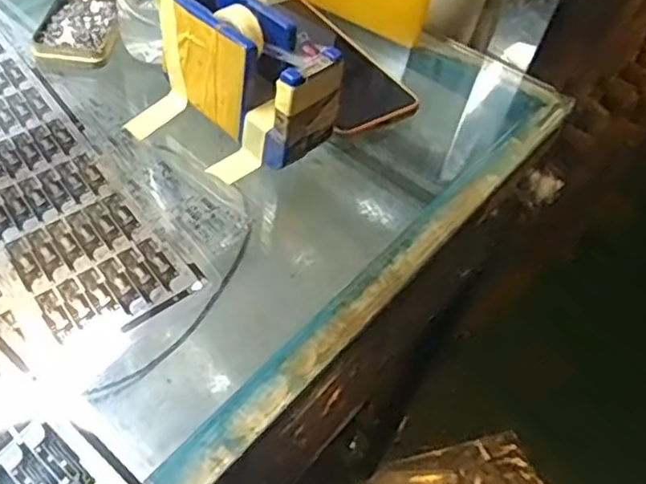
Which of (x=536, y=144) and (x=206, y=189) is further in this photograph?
(x=536, y=144)

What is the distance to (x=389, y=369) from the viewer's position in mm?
1221

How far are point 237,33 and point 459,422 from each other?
103.6 centimetres

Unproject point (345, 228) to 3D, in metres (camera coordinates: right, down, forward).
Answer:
(0.025, -0.020, 0.838)

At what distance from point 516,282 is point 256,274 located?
79.8 centimetres

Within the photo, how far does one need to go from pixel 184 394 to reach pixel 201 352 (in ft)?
0.12

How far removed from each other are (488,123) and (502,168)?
10.8cm

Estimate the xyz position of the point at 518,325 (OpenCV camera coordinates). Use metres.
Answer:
(0.346, 0.144, 1.280)

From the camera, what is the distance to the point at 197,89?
433mm

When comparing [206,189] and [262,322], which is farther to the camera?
[262,322]

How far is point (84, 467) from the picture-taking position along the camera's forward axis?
28.7 cm

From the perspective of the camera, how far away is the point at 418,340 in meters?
1.24

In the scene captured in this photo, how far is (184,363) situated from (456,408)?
85.4 cm

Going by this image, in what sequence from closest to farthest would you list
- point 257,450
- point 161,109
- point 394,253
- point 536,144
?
point 394,253 < point 161,109 < point 536,144 < point 257,450

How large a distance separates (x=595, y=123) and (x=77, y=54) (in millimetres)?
734

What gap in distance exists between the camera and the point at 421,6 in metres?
0.51

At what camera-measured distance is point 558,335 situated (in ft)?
4.19

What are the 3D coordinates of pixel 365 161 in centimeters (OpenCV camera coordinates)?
(4.2, -8.6, 67.8)

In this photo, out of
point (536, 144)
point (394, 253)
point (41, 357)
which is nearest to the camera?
point (41, 357)

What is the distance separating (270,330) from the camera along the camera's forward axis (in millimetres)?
558

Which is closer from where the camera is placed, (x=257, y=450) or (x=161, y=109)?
(x=161, y=109)

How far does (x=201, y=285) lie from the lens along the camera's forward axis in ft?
1.17

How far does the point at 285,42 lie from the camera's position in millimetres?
400
